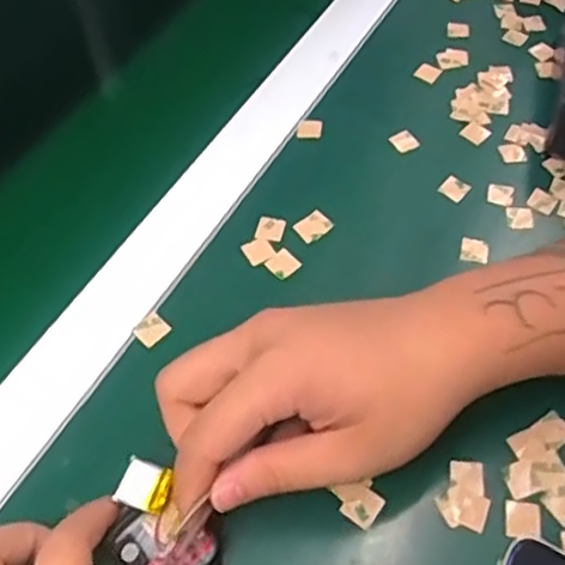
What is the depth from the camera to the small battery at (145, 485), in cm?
31.8
